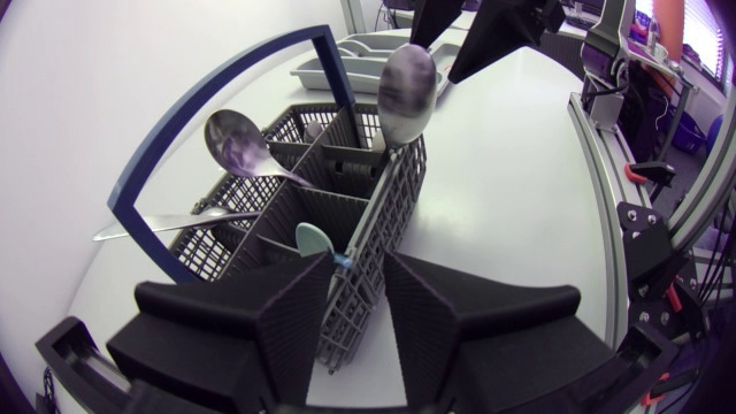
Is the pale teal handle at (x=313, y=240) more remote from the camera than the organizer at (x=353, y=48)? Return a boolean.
false
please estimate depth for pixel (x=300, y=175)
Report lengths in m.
0.209 meters
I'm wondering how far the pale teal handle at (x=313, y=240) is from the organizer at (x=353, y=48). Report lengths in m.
0.674 meters
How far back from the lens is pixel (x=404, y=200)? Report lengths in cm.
22.3 centimeters
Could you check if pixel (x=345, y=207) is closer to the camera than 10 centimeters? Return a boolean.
false
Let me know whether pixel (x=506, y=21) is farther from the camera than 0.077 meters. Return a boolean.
true
